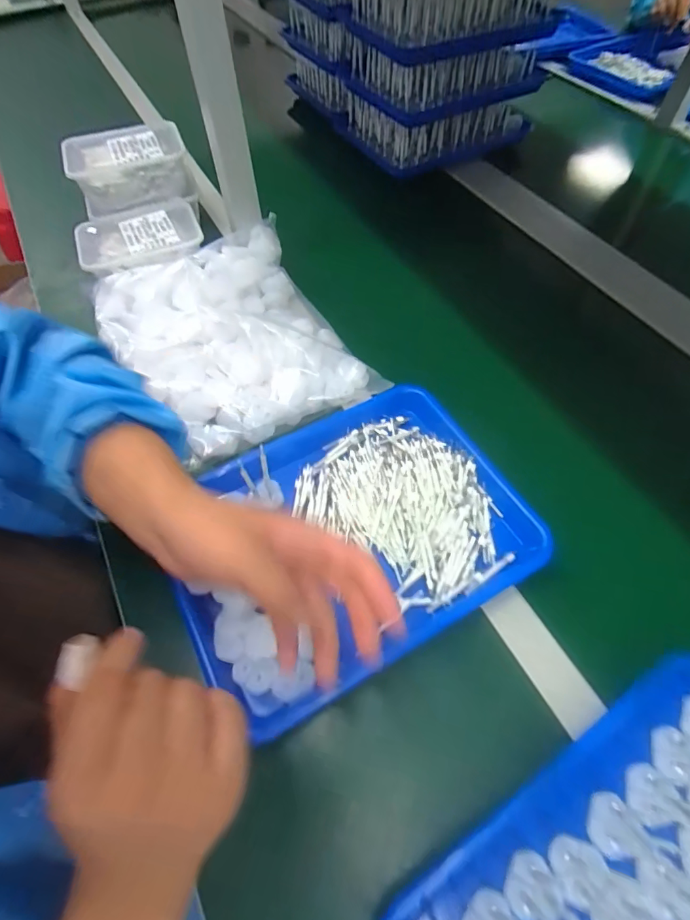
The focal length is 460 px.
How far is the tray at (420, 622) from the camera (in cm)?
45.8
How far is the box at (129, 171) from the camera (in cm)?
68.8
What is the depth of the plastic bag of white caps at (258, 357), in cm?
56.7
